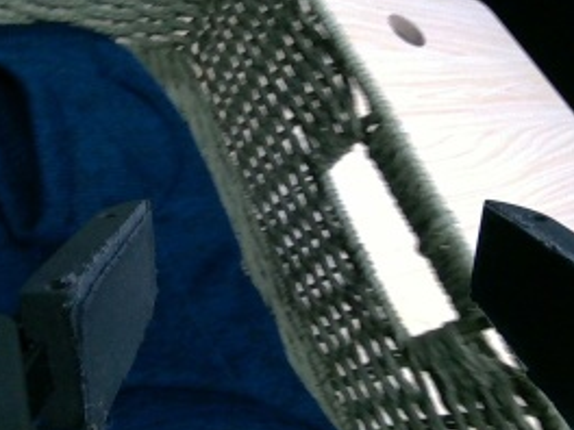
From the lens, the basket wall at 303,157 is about 22.9 cm away.
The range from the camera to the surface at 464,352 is 17.0 cm.
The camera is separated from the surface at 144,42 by 29.6 cm.
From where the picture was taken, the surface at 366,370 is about 21.7 cm away.
